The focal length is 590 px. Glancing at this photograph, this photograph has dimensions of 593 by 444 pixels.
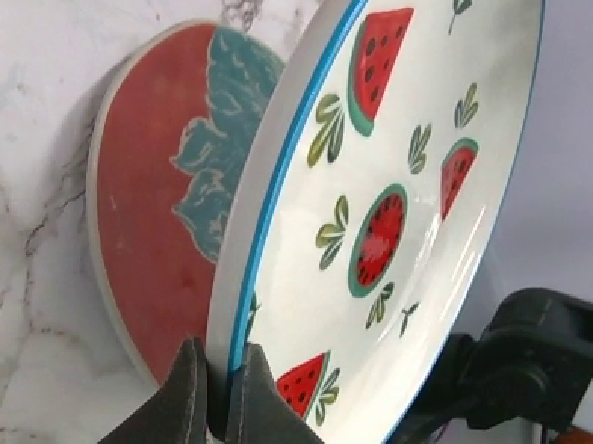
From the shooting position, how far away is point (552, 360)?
360 mm

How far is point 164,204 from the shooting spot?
0.904 feet

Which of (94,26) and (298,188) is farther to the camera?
(94,26)

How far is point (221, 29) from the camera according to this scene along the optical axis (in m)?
0.310

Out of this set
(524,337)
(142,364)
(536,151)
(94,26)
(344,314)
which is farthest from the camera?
(536,151)

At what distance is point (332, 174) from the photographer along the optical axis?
161mm

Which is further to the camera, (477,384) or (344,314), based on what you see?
(477,384)

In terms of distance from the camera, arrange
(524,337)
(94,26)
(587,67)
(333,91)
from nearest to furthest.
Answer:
(333,91), (94,26), (524,337), (587,67)

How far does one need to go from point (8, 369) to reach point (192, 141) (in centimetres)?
14.1

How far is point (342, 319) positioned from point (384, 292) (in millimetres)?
35

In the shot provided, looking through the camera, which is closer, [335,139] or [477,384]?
[335,139]

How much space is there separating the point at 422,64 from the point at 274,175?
0.310 ft

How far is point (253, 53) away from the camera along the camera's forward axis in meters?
0.334

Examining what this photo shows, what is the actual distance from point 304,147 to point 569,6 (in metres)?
0.492

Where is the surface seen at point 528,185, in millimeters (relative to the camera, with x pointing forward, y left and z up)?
(665, -250, 39)

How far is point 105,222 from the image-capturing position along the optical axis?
0.748 ft

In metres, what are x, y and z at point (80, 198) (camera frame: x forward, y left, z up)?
(0.252, 0.093, 0.010)

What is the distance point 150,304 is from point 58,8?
0.135m

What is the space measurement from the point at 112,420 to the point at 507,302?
282 mm

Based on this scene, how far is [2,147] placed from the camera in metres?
0.226

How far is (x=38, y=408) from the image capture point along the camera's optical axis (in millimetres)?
220

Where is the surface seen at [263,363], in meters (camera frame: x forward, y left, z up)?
(0.126, 0.007, -0.031)

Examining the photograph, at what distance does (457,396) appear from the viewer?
39.3cm
